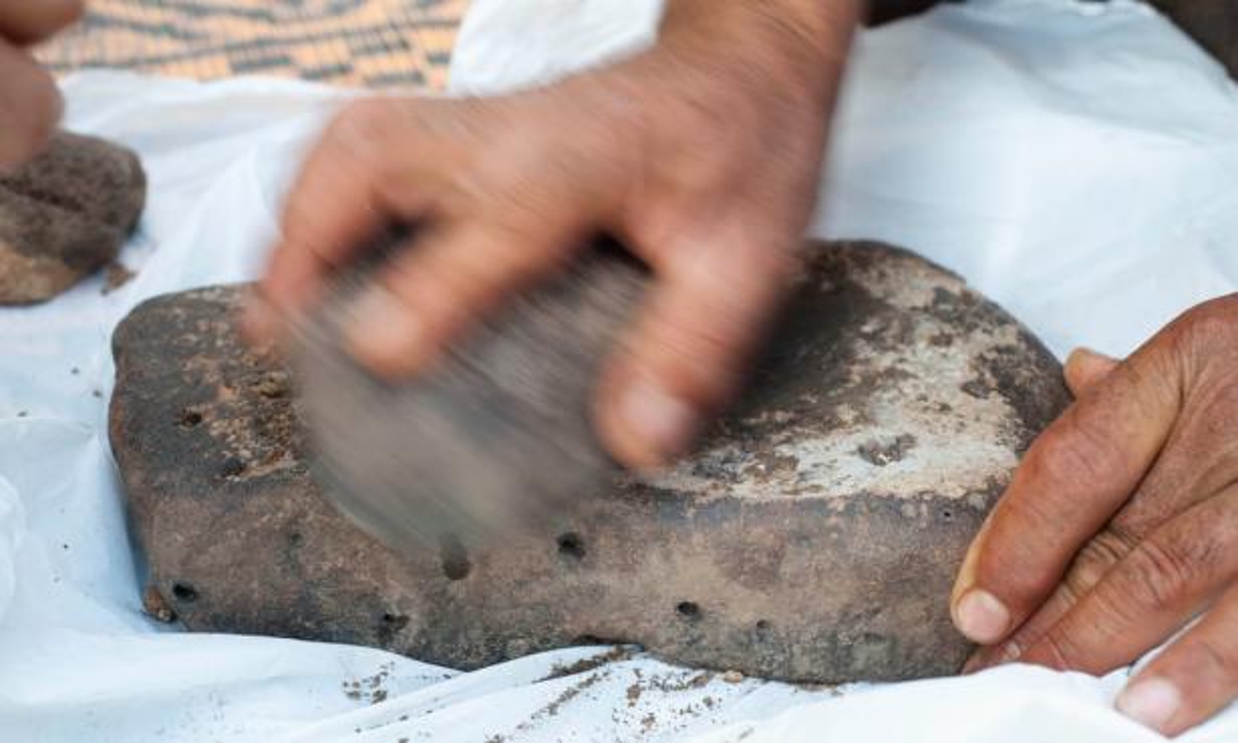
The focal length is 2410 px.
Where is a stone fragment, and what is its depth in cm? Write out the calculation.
Position in the image: (627, 558)
Edge pixels: (135, 518), (1005, 478)
Size in pixels = √((1005 - 135)² + (518 - 478)²) = 871 px
Actual size ≈ 22.0 cm
Depth = focal length × actual size / size in pixels = 2410 × 22.0 / 871 = 60.9 cm
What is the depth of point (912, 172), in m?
0.77
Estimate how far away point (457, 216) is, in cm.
52.7
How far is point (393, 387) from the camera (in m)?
0.53
